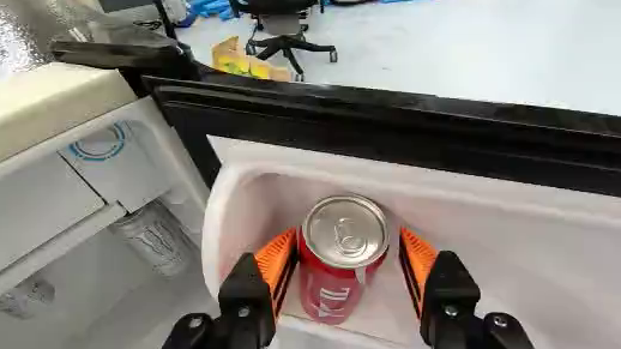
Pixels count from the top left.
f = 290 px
The can near <343, 236> less wide than 0.038 meters? Format: JSON
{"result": false}

I'm trying to tell which is farther from the camera, the fridge or the shelf lip near <96, 222>. Format: JSON
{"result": "shelf lip"}

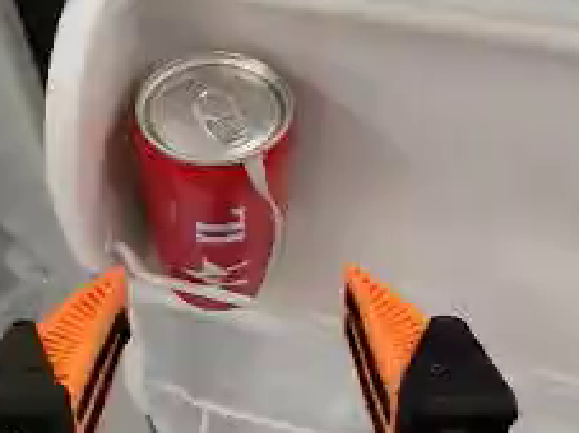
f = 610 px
The red can less wide than 0.04 meters? Format: JSON
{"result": false}

